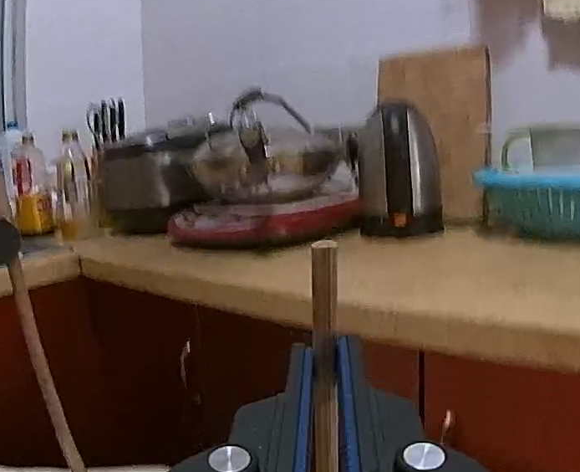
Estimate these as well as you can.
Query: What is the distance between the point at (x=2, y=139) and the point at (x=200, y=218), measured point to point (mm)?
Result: About 820 millimetres
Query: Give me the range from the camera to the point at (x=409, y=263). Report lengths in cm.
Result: About 68.8 centimetres
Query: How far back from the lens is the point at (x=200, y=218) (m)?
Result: About 0.934 metres
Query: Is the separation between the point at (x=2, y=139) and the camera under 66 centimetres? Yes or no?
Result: No
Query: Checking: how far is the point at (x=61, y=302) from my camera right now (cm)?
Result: About 94.6 centimetres
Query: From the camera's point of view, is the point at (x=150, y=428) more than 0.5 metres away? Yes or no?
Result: Yes
